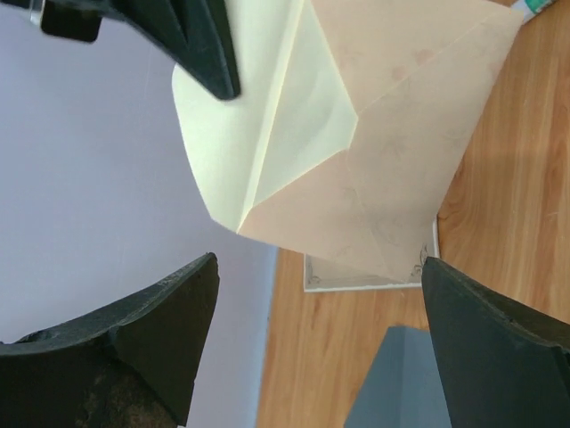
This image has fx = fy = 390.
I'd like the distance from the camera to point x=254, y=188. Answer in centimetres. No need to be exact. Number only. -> 23
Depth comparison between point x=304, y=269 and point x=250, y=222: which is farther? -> point x=304, y=269
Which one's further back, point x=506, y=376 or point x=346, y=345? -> point x=346, y=345
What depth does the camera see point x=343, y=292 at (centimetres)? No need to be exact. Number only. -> 50
